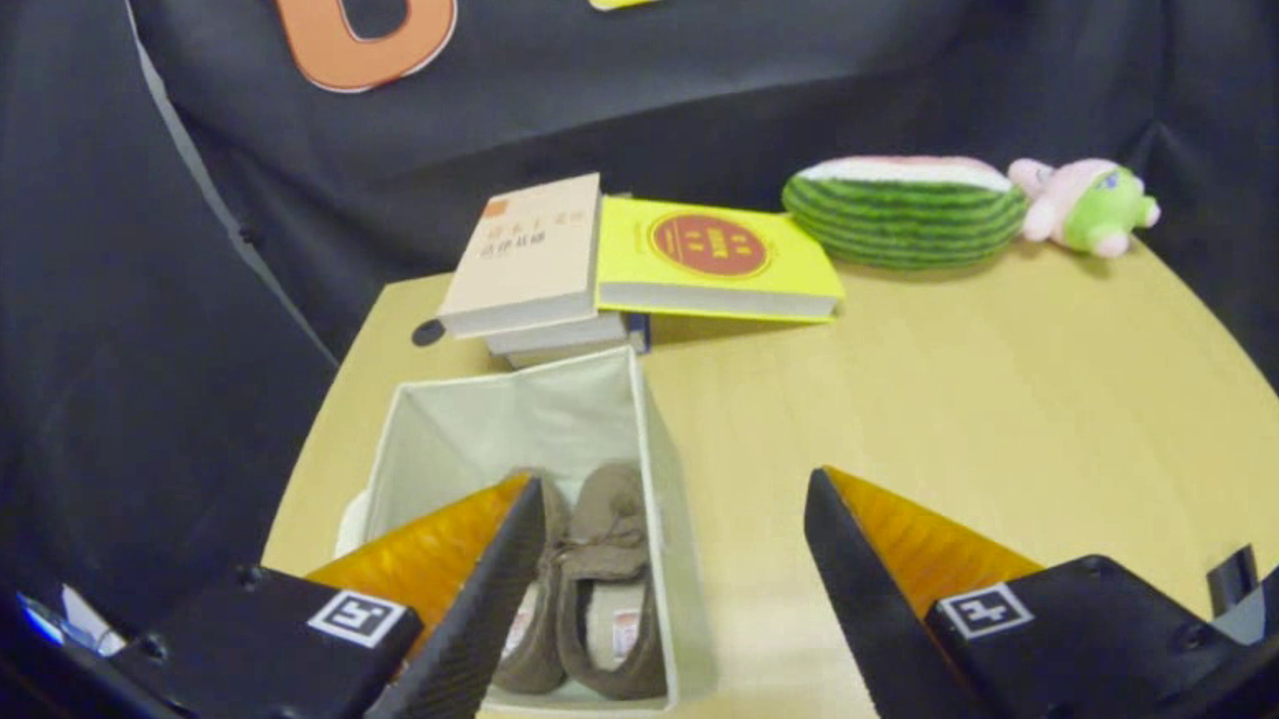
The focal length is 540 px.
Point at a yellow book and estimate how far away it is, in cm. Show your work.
Location: (713, 261)
Edges: (598, 251), (835, 272)
Size in the image = √((835 − 598)² + (272 − 251)²) = 238 px
True size ≈ 26.5 cm
Depth = focal length × true size ÷ size in the image = 540 × 26.5 ÷ 238 = 60.1 cm
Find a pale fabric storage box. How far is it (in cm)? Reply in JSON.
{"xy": [559, 419], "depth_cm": 39.4}
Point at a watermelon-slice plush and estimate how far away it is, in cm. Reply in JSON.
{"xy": [904, 212], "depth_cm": 55.3}
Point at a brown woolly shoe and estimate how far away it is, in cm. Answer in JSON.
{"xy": [603, 564], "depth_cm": 35.3}
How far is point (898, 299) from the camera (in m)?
0.581
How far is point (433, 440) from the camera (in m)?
0.375
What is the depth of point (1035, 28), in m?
0.657
